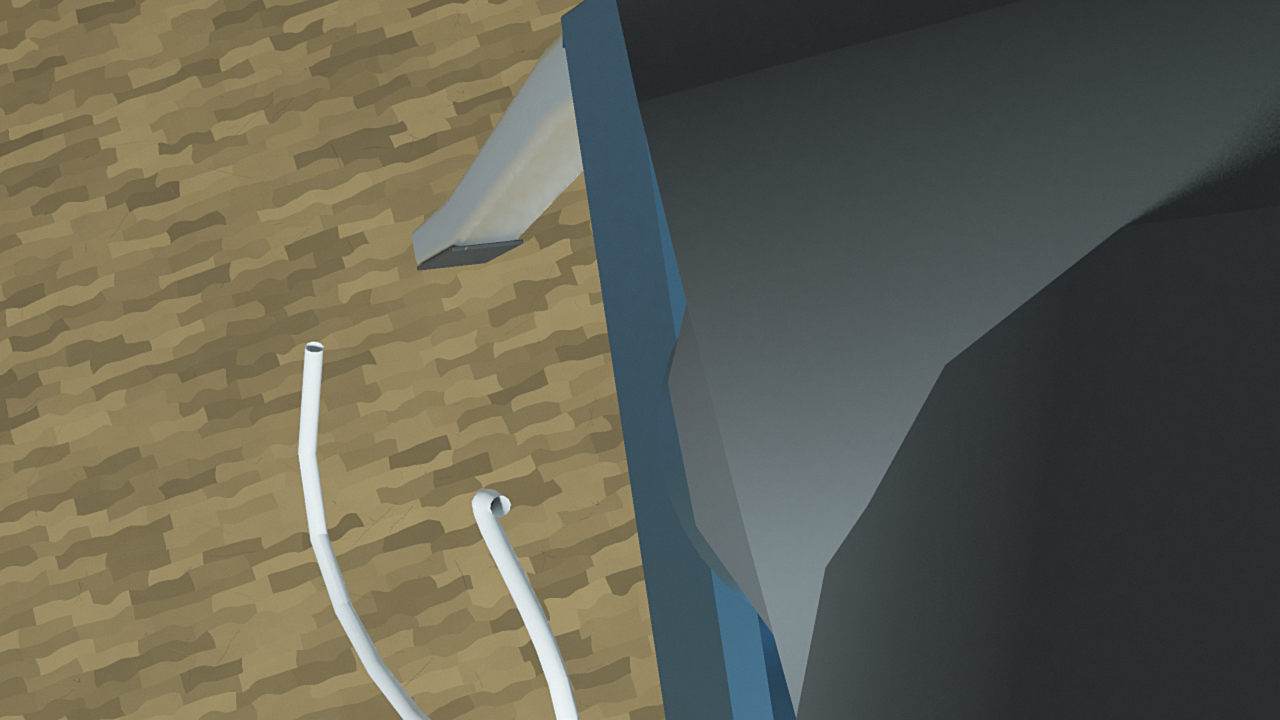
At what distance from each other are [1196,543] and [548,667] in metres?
0.32

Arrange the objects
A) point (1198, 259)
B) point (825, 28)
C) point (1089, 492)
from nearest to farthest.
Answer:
point (1089, 492), point (1198, 259), point (825, 28)

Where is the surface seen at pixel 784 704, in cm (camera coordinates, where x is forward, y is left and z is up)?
(46.3, -1.9, -4.5)

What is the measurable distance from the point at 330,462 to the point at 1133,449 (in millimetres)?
1485

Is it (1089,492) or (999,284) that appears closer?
(1089,492)

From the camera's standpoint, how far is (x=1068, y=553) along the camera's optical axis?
0.29 meters

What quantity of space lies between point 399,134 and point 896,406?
5.110 feet

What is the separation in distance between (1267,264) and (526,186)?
0.897ft

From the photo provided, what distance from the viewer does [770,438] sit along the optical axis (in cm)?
32.0

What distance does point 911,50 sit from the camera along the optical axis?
331 mm

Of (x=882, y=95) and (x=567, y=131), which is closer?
(x=882, y=95)

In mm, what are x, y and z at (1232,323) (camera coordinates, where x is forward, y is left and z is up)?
(306, -51, 3)

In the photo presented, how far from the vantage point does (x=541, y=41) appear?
6.169 feet

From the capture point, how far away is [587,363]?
5.809 feet

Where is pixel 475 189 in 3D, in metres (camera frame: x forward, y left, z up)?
(0.585, 0.027, 0.028)

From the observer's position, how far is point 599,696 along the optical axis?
167.3 cm

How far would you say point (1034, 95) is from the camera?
32.6 centimetres

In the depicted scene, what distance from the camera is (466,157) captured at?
1849 mm

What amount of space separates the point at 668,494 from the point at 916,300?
16.1 centimetres

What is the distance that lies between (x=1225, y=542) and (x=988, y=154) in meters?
0.05

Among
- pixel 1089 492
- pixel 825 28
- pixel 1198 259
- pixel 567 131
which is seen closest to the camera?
pixel 1089 492

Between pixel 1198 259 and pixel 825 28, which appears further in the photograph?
pixel 825 28

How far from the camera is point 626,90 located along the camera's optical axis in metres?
0.47
